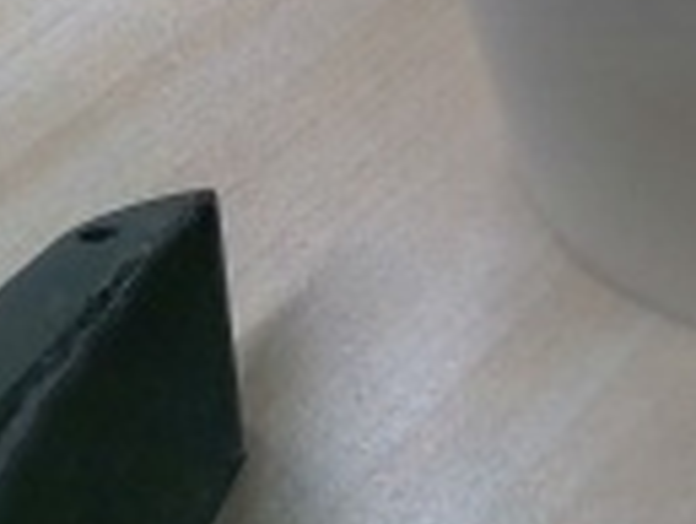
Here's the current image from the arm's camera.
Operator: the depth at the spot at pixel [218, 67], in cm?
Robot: 13.1 centimeters.
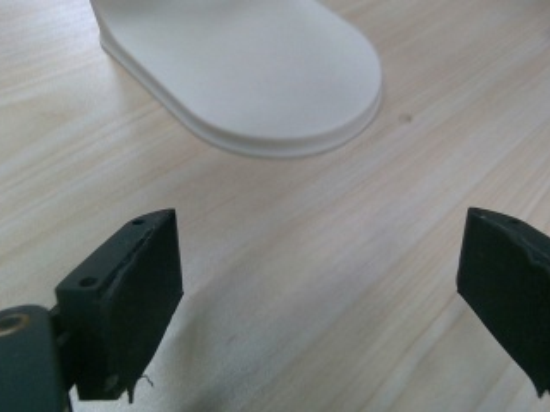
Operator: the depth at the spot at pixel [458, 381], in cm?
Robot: 11.7 centimeters.
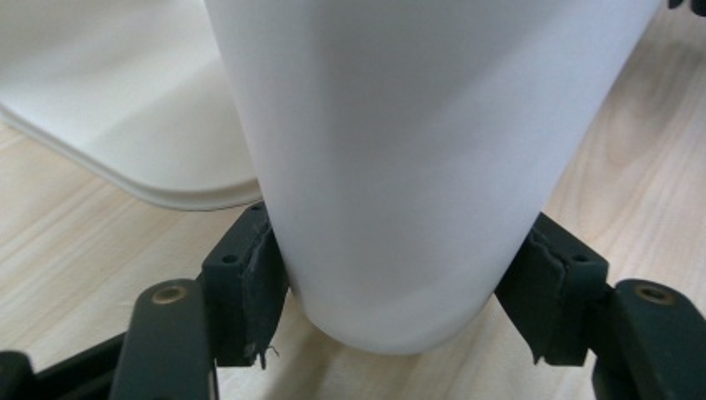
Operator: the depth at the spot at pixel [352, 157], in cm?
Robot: 4.8 centimeters.
